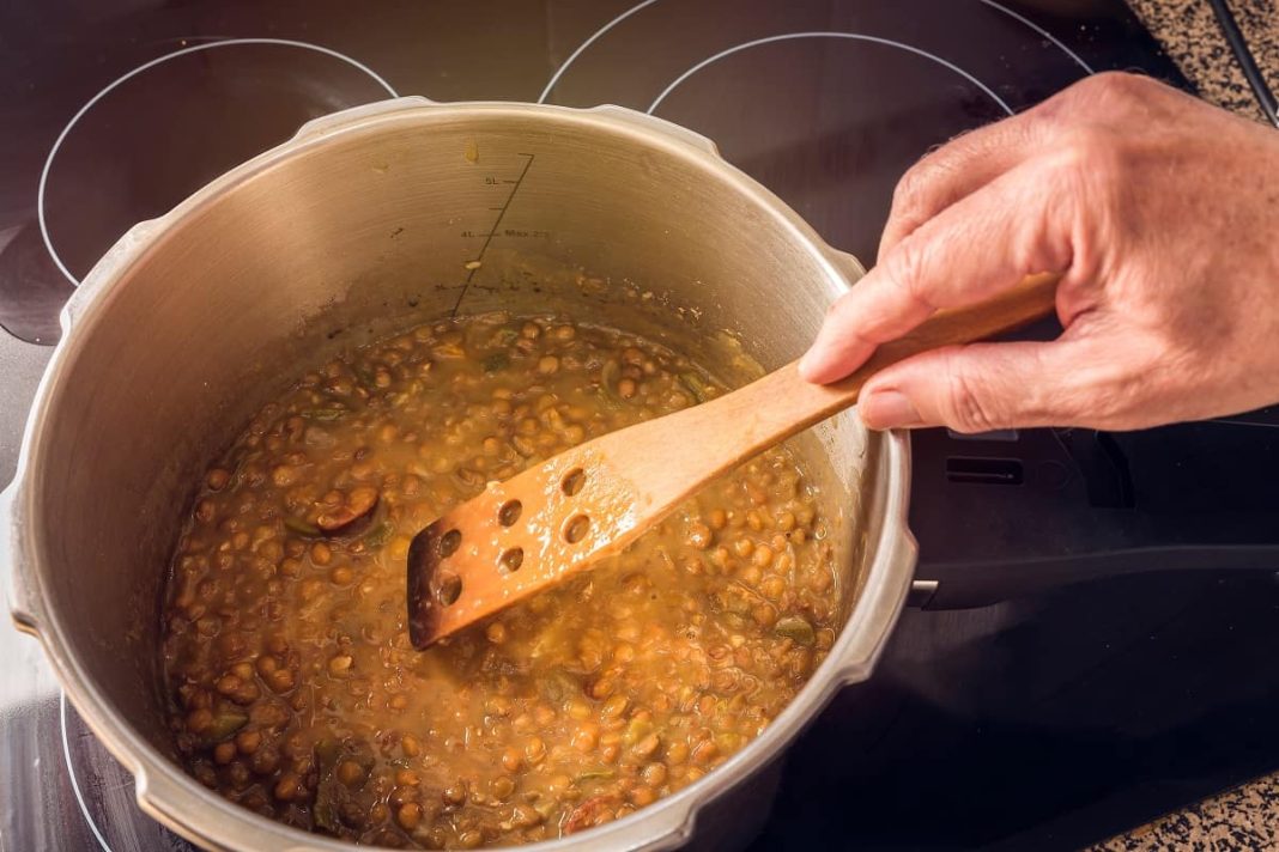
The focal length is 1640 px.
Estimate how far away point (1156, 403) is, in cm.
39.9
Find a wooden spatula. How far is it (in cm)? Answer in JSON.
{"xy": [643, 475], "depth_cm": 45.0}
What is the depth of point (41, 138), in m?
0.538
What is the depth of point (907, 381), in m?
0.410
